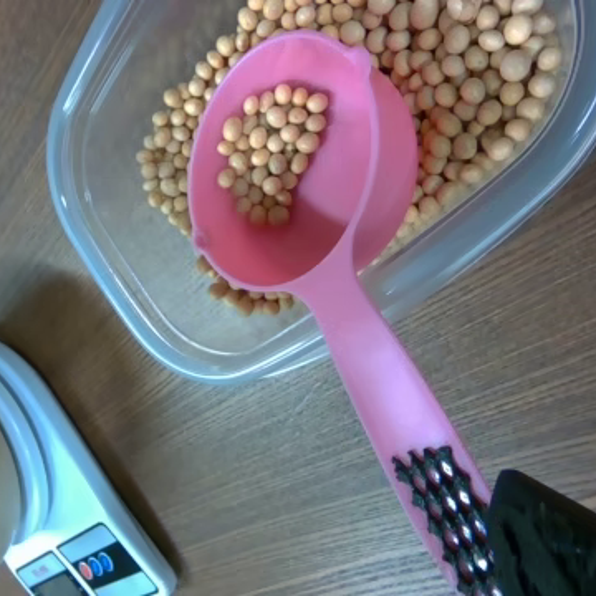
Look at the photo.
Operator check: the bowl at pixel <149, 35> left or right of TCP? Left
Operator check: the digital kitchen scale at pixel <83, 553> left or right of TCP? Left
How far are you from the pink scoop at pixel <245, 255>? Measure from the fingertips. 9.7 cm
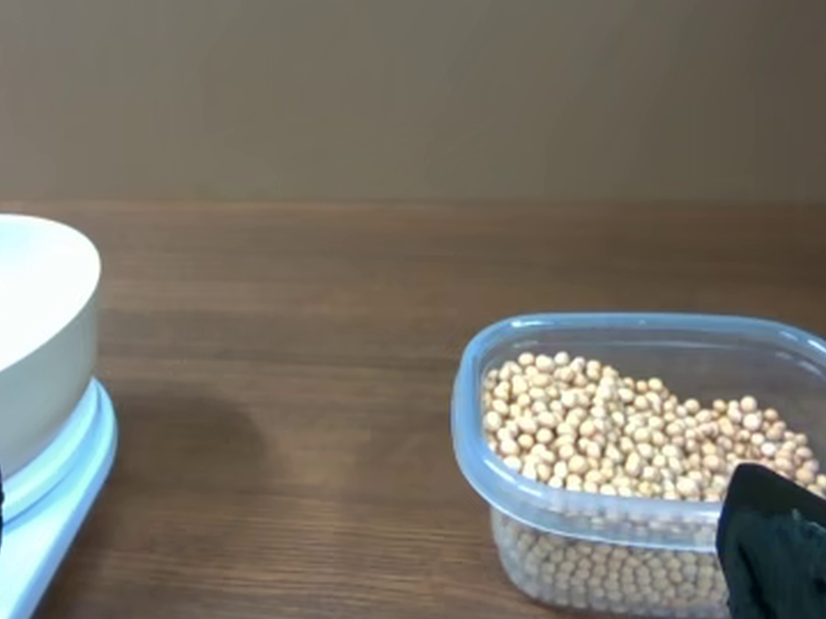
Operator check: the scale at pixel <51, 491> left or right of TCP? Left
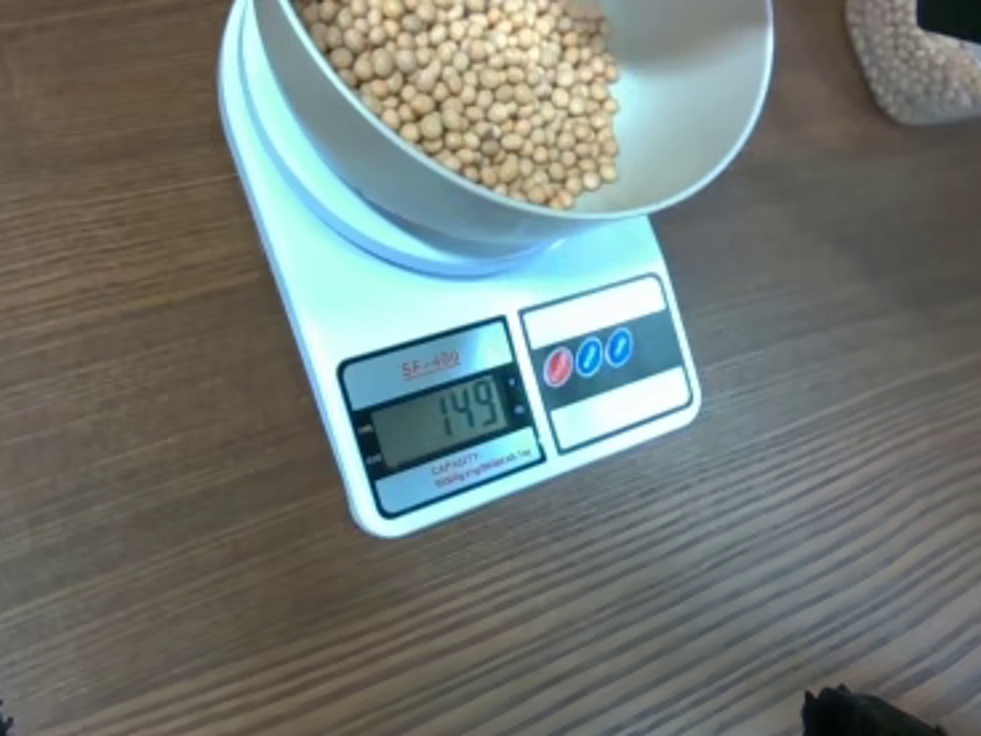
Operator check: the white scale at pixel <505, 377> left or right of TCP? Right
